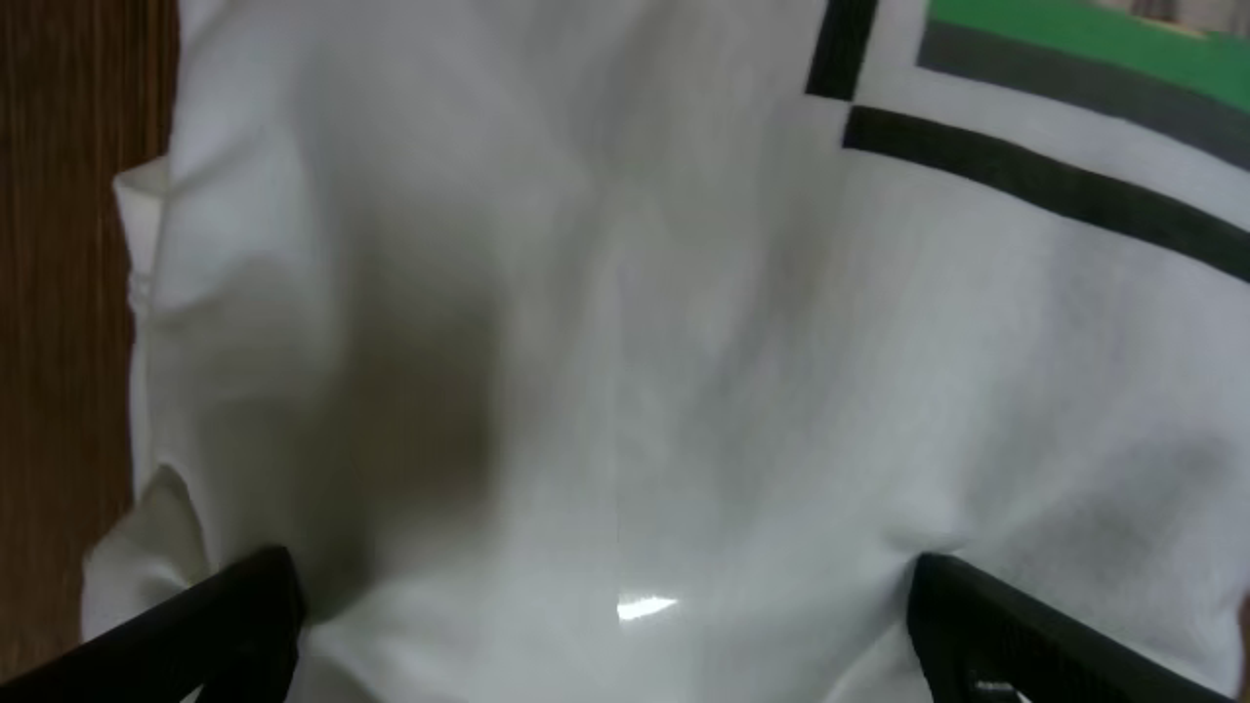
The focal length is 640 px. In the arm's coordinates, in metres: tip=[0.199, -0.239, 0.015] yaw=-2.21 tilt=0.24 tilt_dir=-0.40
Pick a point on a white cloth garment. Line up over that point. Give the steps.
White cloth garment: at (614, 360)
Where the gripper would land: (617, 581)
Gap right in the image ≈ -0.001 m
Gap up in the image ≈ 0.034 m
Image right, in the arm's axes = (cos(yaw), sin(yaw)) = (cos(-2.21), sin(-2.21)) = (-0.597, -0.803)
Image up, in the arm's axes = (-sin(yaw), cos(yaw)) = (0.803, -0.597)
Move = gap right · image right + gap up · image up = -0.001 · (-0.597, -0.803) + 0.034 · (0.803, -0.597) = (0.028, -0.019) m
Goal = tip + move = (0.199, -0.239) + (0.028, -0.019) = (0.227, -0.258) m
Length of the move = √(0.028² + (-0.019)²) = 0.034 m
Lined up before the move (within 0.02 m)? 0.034 ≥ 0.02, so no
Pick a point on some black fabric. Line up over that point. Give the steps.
Black fabric: at (1108, 204)
Where the gripper would land: (617, 581)
Gap right in the image ≈ 0.068 m
Gap up in the image ≈ 0.057 m
Image right, in the arm's axes = (cos(yaw), sin(yaw)) = (cos(-2.21), sin(-2.21)) = (-0.597, -0.803)
Image up, in the arm's axes = (-sin(yaw), cos(yaw)) = (0.803, -0.597)
Move = gap right · image right + gap up · image up = 0.068 · (-0.597, -0.803) + 0.057 · (0.803, -0.597) = (0.005, -0.089) m
Goal = tip + move = (0.199, -0.239) + (0.005, -0.089) = (0.204, -0.328) m
Length of the move = √(0.005² + (-0.089)²) = 0.089 m
Lined up before the move (within 0.02 m)? 0.089 ≥ 0.02, so no
